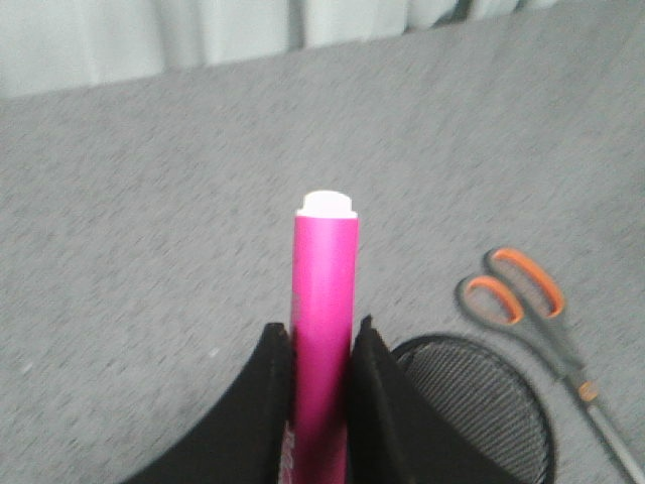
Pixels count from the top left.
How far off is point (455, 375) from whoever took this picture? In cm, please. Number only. 27
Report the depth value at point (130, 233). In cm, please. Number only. 38
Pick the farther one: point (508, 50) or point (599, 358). point (508, 50)
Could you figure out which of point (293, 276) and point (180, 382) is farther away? point (180, 382)
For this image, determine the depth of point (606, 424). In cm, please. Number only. 33
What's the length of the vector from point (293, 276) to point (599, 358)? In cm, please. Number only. 35
